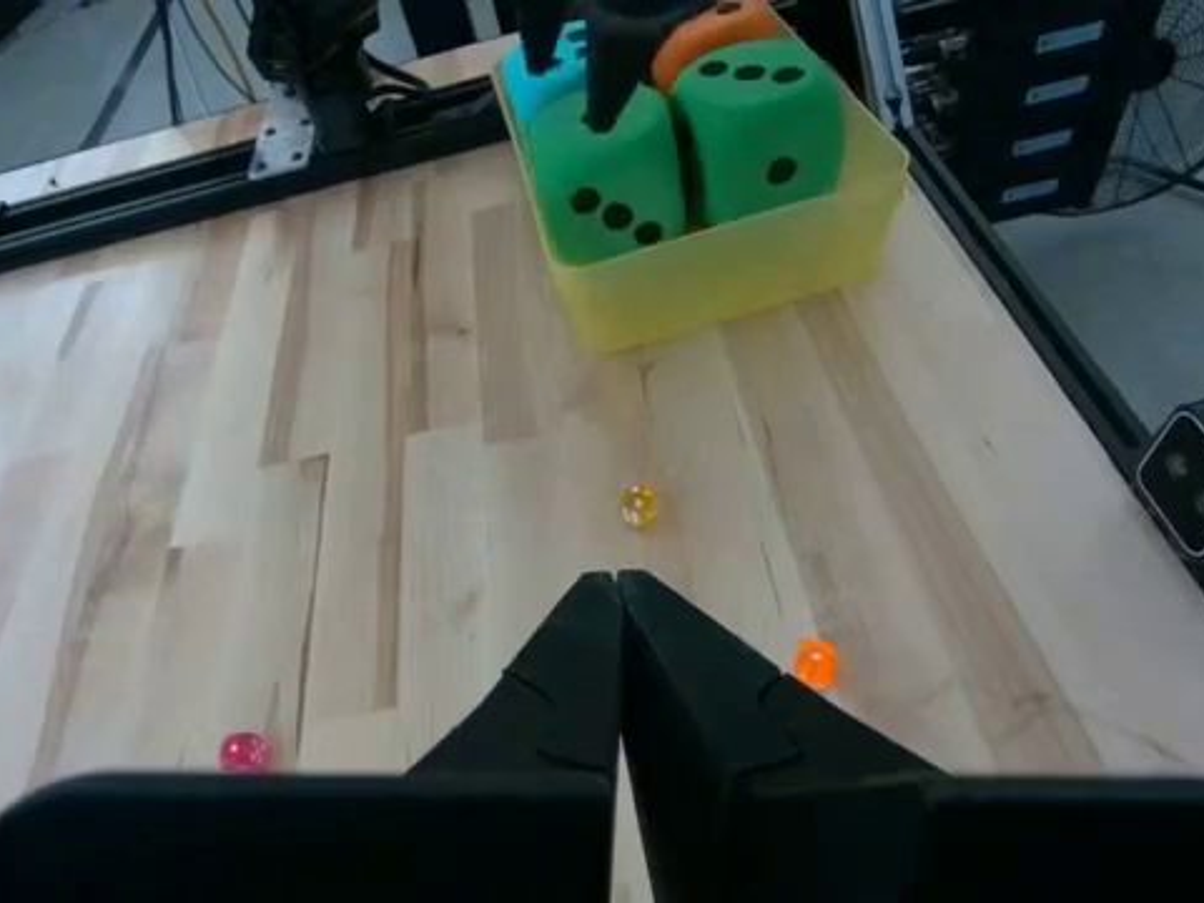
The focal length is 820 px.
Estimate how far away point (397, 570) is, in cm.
39.0
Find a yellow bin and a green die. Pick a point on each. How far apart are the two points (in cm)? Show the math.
Yellow bin: pixel (751, 264), depth ≈ 41.8 cm
Green die: pixel (756, 101), depth ≈ 39.5 cm
Offset across the image ≈ 7.5 cm
Depth offset = 41.8 − 39.5 = 2.3 cm
Distance = √(offset across the image² + depth offset²) = √(7.5² + 2.3²) = 7.8 cm
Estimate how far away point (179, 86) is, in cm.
327.8
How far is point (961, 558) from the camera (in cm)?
33.2
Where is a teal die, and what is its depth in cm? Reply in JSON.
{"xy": [533, 89], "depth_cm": 48.3}
